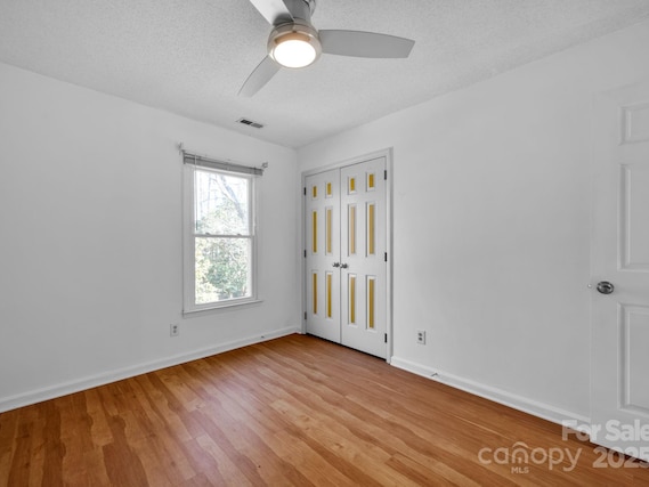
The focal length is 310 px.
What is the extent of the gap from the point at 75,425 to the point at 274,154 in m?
3.33

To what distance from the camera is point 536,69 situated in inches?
92.1

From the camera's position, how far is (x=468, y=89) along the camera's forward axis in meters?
2.70

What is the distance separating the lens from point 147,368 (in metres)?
2.97

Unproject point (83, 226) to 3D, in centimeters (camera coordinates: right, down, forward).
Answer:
(-209, -15, 262)

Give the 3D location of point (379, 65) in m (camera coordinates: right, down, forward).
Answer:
(0.41, -1.35, 2.37)

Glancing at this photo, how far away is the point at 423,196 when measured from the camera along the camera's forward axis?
3.00 meters

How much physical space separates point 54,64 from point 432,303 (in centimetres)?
367

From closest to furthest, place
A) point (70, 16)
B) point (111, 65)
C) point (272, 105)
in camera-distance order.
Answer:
point (70, 16) < point (111, 65) < point (272, 105)

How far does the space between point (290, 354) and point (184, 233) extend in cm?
176

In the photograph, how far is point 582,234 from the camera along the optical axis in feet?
7.04

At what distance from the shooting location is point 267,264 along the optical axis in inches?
158

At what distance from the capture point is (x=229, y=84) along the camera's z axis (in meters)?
2.61

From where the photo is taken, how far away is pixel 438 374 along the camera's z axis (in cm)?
287

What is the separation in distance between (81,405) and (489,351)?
128 inches

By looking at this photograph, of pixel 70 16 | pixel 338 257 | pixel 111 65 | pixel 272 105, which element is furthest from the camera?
pixel 338 257

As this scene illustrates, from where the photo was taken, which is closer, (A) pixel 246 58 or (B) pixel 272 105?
(A) pixel 246 58

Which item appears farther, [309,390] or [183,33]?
[309,390]

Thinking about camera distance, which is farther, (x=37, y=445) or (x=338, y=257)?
(x=338, y=257)

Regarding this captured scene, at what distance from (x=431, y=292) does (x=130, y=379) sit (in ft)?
9.54

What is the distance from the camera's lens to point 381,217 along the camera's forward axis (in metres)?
3.39

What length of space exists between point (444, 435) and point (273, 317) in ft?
8.25

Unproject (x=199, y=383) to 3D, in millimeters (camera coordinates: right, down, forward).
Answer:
(-1123, 1252, 2734)
